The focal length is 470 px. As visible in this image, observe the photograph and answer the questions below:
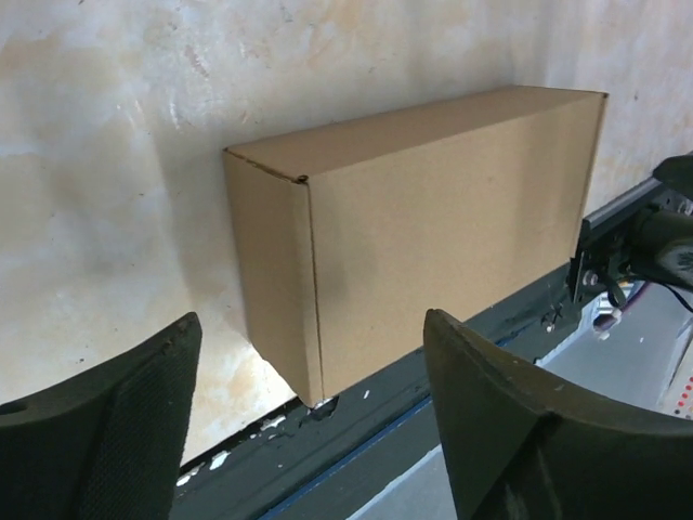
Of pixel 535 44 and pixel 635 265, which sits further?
pixel 635 265

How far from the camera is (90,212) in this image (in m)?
0.149

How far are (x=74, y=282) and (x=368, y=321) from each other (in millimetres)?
106

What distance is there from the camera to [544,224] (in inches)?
9.25

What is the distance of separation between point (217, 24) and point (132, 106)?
0.131ft

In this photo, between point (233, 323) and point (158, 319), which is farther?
point (233, 323)

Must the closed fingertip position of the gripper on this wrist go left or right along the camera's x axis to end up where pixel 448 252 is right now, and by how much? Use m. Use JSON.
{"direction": "right", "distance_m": 0.051}

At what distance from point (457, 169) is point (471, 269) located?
0.049 meters

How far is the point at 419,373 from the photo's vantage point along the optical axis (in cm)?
31.2

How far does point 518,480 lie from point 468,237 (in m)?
0.128

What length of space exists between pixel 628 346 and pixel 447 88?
0.487 meters

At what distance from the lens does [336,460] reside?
0.942 feet

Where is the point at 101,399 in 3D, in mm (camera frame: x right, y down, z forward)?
(-41, 23, 75)

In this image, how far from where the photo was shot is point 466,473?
106mm

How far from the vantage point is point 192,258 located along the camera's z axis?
179 mm

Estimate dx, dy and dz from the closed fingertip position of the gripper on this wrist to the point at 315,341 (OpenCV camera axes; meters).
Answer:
(-0.001, 0.010, 0.018)

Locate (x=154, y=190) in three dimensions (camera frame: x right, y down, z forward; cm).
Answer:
(-6.8, -2.5, 16.1)

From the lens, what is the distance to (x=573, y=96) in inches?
8.69

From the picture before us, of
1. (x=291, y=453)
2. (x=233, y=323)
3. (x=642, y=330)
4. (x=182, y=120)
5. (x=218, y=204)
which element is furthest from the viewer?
(x=642, y=330)

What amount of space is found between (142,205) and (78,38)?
0.055 meters

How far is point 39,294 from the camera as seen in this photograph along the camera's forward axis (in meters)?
0.148

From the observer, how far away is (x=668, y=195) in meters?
0.459

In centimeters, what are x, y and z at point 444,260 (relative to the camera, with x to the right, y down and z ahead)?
(3.9, 0.0, 19.3)

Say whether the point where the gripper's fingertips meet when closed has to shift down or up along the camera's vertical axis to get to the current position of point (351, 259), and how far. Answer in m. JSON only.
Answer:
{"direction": "up", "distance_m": 0.020}

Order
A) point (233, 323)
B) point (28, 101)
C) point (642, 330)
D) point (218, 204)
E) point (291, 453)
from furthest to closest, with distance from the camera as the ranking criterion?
point (642, 330) > point (291, 453) > point (233, 323) > point (218, 204) > point (28, 101)

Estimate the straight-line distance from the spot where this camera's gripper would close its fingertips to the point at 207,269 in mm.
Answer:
61
